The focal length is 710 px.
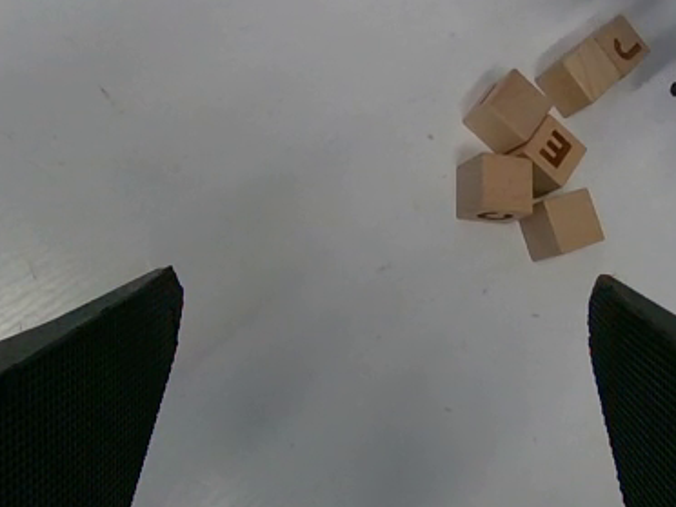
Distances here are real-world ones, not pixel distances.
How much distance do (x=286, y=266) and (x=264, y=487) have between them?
10.0 cm

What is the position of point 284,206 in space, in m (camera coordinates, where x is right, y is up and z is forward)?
(-0.025, 0.023, 0.350)

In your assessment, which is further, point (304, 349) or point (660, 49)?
point (660, 49)

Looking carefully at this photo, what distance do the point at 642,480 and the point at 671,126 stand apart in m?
0.376

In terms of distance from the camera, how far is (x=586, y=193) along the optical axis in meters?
0.368

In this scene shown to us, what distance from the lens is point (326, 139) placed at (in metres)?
0.362

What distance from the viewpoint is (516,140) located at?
0.367 m

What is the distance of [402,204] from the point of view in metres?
0.368

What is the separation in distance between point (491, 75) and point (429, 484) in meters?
0.223

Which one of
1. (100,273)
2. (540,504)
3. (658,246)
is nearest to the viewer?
(100,273)

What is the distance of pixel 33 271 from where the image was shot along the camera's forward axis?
1.032 ft

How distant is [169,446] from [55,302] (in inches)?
3.08

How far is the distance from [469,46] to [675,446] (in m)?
0.332

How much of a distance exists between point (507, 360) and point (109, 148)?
0.223 m

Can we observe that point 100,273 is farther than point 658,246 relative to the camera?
No

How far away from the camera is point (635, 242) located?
0.408 m

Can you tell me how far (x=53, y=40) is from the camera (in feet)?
1.083

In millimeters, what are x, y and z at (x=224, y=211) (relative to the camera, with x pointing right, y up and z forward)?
(-53, 20, 341)

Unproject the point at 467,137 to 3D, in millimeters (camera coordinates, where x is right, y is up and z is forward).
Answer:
(72, 64, 386)

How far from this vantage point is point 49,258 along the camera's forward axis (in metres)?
0.317

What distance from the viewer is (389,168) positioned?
1.211ft

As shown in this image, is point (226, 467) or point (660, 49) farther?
point (660, 49)

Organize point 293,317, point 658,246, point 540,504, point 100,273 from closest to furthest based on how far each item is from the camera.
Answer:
point 100,273, point 293,317, point 540,504, point 658,246
